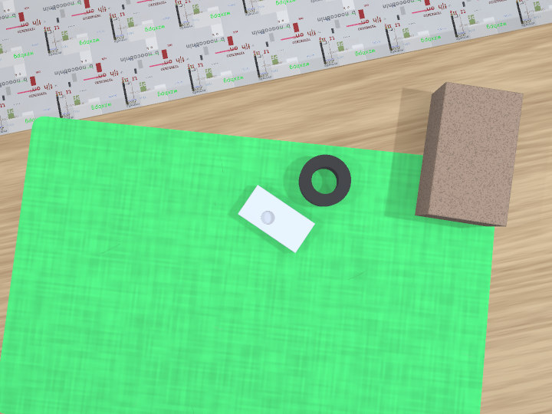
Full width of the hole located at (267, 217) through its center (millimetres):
16
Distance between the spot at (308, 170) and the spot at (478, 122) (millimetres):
194
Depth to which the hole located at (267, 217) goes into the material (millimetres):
4
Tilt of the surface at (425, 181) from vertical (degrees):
0
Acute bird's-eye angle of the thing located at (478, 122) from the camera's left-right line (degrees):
81
